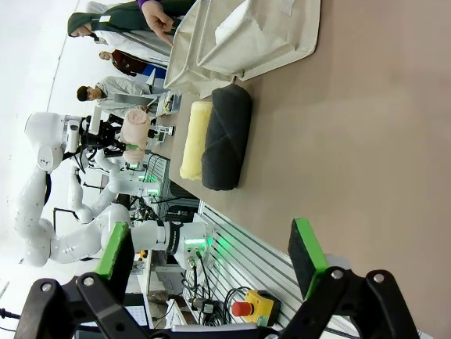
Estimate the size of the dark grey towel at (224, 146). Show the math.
True span: about 21.5 cm
Opposite edges: (218, 189), (234, 85)
Apparent span = sqrt((234 - 218)^2 + (189 - 85)^2) = 105 px
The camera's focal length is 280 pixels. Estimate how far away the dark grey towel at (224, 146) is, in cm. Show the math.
Distance from the camera = focal length * true span / apparent span = 280 * 21.5 / 105 = 57.3 cm
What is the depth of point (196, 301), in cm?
97.6
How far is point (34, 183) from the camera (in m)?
0.765
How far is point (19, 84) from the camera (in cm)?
424.3
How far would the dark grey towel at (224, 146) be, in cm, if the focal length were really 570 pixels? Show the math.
Distance from the camera = focal length * true span / apparent span = 570 * 21.5 / 105 = 116.7 cm
